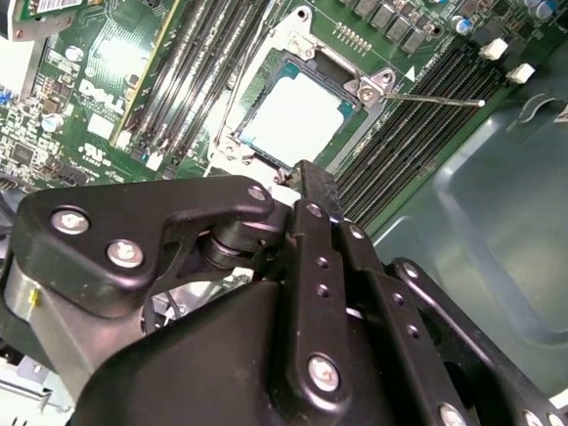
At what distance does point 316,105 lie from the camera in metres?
0.21

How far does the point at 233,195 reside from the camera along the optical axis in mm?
110

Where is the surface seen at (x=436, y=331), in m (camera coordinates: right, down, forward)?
(0.043, 0.034, 0.110)

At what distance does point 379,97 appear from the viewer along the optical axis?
0.21 m

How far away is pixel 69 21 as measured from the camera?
178 millimetres

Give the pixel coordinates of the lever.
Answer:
(438,101)

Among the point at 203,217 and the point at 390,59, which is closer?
the point at 203,217

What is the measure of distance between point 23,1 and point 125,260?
120 mm

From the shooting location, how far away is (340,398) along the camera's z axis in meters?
0.06

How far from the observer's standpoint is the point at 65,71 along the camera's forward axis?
0.701 ft

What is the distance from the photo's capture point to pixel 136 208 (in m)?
0.09

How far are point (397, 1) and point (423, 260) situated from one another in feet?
0.45

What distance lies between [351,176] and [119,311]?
0.627 ft

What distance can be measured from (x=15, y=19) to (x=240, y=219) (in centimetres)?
11.4

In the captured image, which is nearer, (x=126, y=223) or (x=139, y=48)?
(x=126, y=223)

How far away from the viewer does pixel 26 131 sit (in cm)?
23.4

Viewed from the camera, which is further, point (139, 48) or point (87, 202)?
point (139, 48)

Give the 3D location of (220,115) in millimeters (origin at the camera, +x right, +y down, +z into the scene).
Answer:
(-37, -57, 225)
